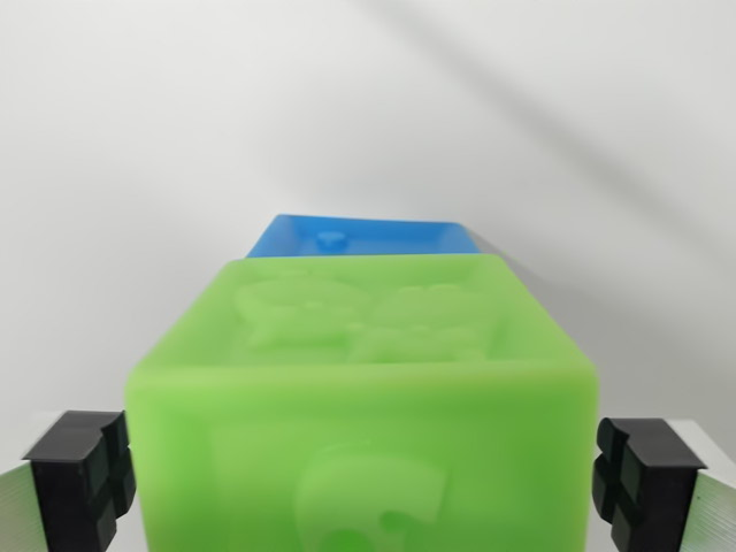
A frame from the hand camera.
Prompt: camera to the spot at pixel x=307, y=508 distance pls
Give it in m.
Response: The depth is 0.072 metres.

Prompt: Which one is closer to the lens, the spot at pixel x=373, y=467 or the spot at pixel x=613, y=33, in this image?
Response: I'd say the spot at pixel x=373, y=467.

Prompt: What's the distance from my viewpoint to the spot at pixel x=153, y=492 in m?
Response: Approximately 0.070 metres.

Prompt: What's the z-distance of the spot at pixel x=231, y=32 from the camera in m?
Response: The camera is 0.149 metres from the spot at pixel x=231, y=32.

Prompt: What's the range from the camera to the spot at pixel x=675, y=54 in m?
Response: The camera is 0.150 metres from the spot at pixel x=675, y=54.

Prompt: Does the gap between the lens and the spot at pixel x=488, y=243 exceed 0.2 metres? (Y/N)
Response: N.

